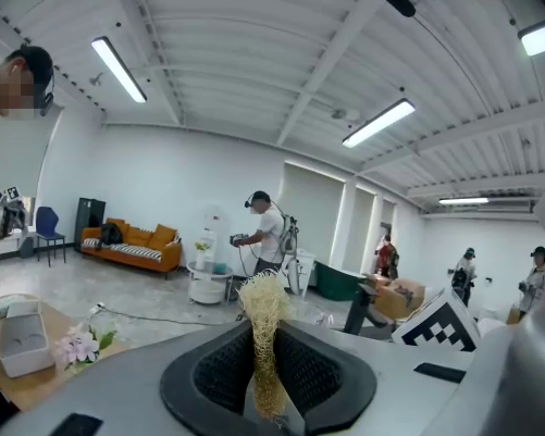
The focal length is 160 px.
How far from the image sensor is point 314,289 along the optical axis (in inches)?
127.02

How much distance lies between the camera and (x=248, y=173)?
10.179 feet

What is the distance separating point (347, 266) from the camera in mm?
3696

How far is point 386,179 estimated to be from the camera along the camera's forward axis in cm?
364.1

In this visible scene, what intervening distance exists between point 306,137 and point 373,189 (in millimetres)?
2239

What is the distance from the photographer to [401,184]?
3.67 metres

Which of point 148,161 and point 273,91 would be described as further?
point 148,161

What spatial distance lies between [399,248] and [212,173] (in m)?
4.97

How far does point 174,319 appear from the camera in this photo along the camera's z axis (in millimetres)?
1282

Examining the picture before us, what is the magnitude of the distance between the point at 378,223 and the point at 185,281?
14.523ft

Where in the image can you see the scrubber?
(263, 334)

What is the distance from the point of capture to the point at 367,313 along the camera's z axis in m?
0.42

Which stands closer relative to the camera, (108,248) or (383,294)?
(108,248)

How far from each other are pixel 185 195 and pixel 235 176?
3.225ft

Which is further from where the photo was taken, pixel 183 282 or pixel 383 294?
pixel 383 294

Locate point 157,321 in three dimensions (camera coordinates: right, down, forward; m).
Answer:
(-1.081, 0.948, 1.153)

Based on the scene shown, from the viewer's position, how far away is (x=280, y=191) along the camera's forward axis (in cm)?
323.7

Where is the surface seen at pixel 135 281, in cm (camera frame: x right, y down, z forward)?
(-189.0, 82.5, 174.1)
